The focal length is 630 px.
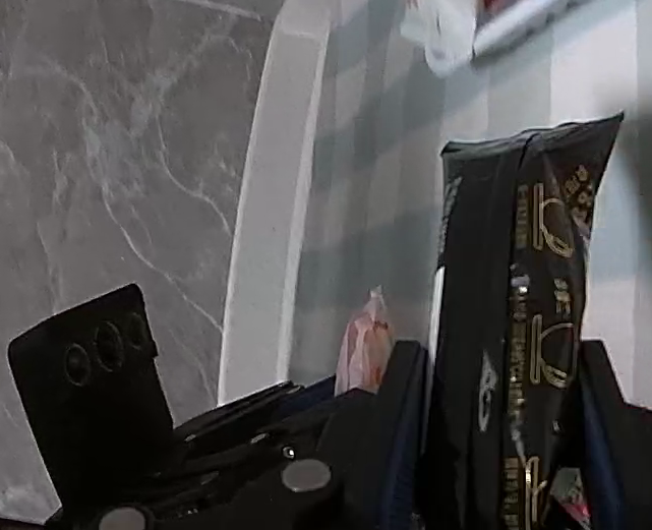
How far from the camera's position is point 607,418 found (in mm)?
90

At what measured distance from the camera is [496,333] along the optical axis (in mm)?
108

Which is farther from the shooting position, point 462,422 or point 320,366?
point 320,366

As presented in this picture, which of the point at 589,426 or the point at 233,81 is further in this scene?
the point at 233,81

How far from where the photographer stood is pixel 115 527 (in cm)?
7.8

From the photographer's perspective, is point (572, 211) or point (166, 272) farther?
point (166, 272)

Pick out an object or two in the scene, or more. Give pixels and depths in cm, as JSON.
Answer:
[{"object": "black packet", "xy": [525, 310], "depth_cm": 10.8}]

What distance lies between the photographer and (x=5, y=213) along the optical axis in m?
0.587

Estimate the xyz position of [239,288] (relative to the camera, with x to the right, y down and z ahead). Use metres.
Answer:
(-0.090, 0.025, 0.642)

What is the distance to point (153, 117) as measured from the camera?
0.639 m

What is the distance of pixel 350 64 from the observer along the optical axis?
521 mm

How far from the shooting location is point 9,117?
59.2 centimetres

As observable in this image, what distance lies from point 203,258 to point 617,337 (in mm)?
510

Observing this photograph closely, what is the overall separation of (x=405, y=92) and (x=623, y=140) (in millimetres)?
220

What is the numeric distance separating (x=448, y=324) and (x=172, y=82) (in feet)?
1.967

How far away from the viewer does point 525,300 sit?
0.109 m

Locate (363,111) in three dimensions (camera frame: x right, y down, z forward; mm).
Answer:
(27, -117, 472)

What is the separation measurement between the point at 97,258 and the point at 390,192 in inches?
14.00
